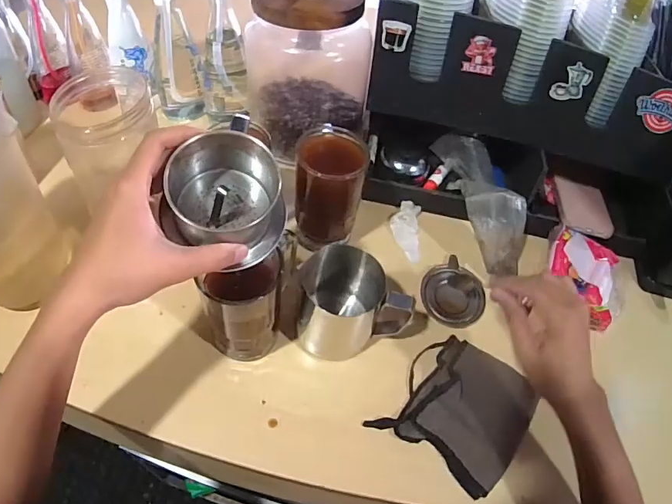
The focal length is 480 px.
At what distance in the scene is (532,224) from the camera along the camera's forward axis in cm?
52.9

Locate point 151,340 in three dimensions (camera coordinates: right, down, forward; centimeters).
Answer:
(-17.9, 8.9, 43.6)

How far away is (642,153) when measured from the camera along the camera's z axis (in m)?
0.547

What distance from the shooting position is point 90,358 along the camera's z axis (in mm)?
418

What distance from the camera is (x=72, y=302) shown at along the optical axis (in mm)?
254

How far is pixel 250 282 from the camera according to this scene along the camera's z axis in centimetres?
38.6

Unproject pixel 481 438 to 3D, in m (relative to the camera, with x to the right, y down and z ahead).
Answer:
(0.143, 0.170, 0.405)

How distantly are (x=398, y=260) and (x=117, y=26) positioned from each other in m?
0.466

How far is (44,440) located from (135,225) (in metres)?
0.170

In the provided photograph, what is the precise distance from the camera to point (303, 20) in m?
0.431

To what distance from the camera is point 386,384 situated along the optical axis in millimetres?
441

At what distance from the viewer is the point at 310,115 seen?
55.5 cm

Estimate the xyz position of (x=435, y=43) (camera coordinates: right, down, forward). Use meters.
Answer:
(0.111, -0.209, 0.448)

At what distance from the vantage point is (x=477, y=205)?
18.92 inches
